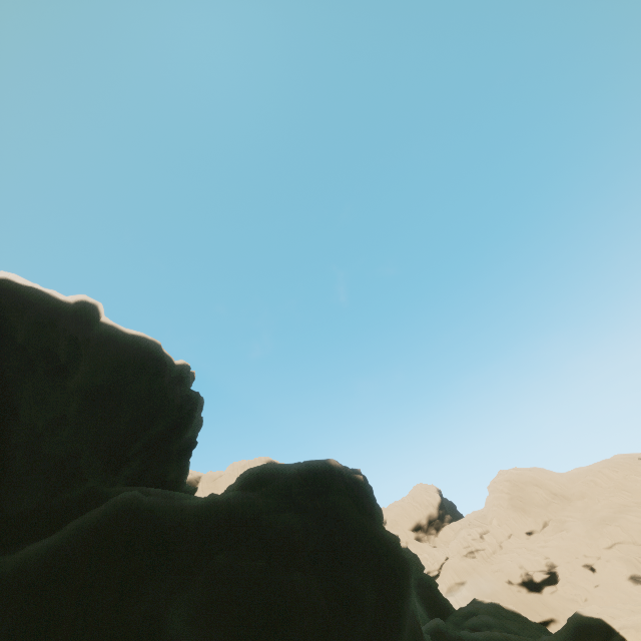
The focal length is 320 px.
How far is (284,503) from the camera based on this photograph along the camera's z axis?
1986 cm

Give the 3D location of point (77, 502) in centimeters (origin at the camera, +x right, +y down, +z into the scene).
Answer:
(-1584, 1186, 2091)

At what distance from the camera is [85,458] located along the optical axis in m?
23.0

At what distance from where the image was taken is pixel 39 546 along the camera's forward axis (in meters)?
16.0

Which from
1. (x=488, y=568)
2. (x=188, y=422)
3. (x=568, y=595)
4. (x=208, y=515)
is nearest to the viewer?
(x=208, y=515)

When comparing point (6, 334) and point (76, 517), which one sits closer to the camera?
point (76, 517)

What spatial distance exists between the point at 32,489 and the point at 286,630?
1802 centimetres

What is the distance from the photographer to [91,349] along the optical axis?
29672mm

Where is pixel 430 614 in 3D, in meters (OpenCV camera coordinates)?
(10.79, 28.93, 31.55)

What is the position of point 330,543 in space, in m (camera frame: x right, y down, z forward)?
(0.50, 11.73, 16.88)

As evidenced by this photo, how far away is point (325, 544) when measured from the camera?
16828 millimetres

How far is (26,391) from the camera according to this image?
22047mm

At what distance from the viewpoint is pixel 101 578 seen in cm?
1522

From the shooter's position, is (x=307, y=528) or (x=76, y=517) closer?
(x=307, y=528)

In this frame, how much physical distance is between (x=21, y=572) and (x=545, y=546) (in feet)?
217

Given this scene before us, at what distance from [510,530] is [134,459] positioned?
2522 inches

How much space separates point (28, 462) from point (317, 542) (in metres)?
18.4

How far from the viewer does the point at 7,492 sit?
19.0 metres

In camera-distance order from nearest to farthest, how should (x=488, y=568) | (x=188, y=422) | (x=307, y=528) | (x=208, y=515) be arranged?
1. (x=307, y=528)
2. (x=208, y=515)
3. (x=188, y=422)
4. (x=488, y=568)

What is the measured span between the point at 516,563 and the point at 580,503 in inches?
597

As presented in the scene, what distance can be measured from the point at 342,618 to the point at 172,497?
14.5 meters

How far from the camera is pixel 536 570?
48.8 meters

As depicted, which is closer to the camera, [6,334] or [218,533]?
[218,533]
